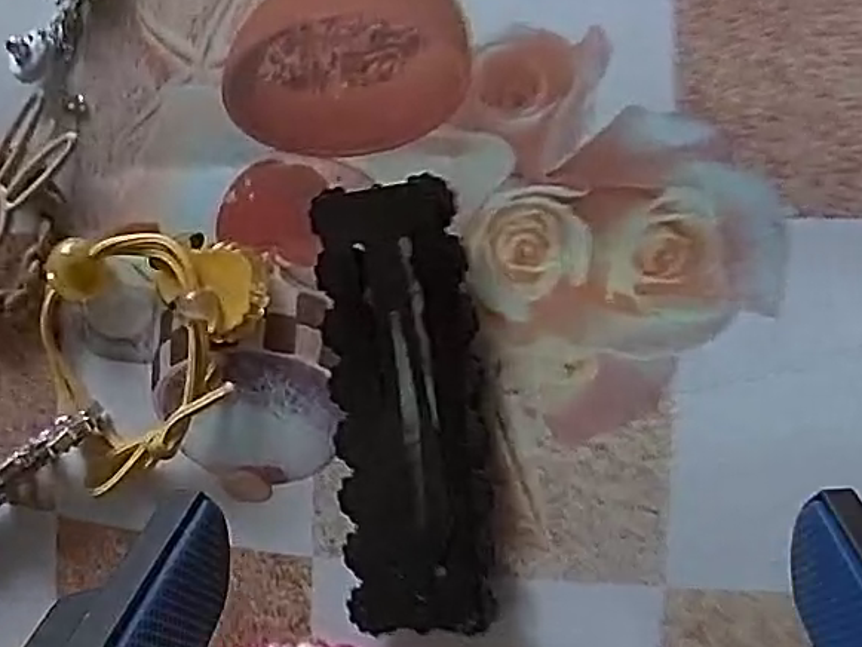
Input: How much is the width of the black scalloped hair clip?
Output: 0.027 m
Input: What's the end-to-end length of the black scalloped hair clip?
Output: 0.080 m
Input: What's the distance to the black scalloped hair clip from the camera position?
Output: 0.162 m
